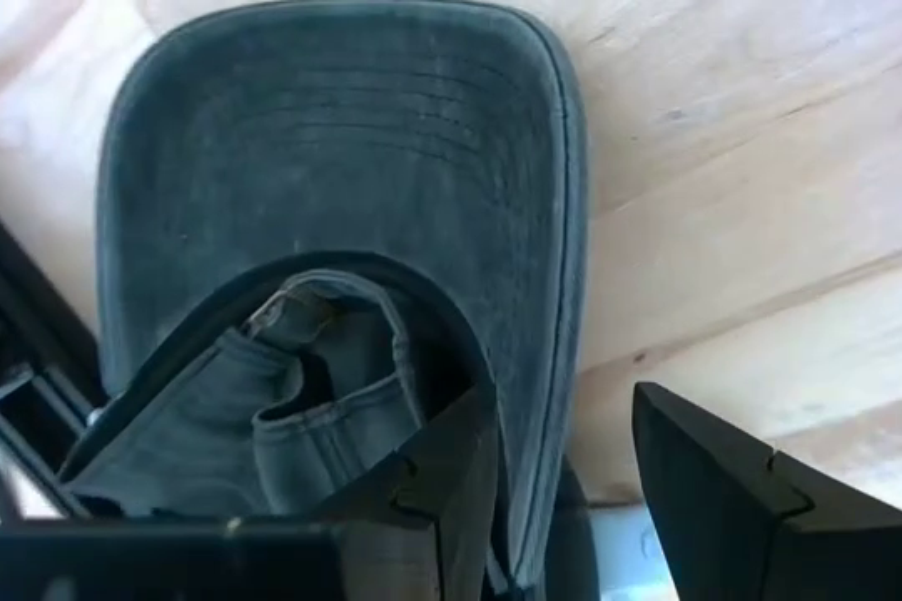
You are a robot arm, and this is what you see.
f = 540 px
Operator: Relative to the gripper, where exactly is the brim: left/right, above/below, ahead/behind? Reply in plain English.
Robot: 6.6 centimetres to the left, 5.1 centimetres up and 7.8 centimetres forward, gripper frame.
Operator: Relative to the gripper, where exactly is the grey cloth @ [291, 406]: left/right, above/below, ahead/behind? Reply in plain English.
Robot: 8.4 centimetres to the left, 3.7 centimetres down and 6.1 centimetres forward, gripper frame.
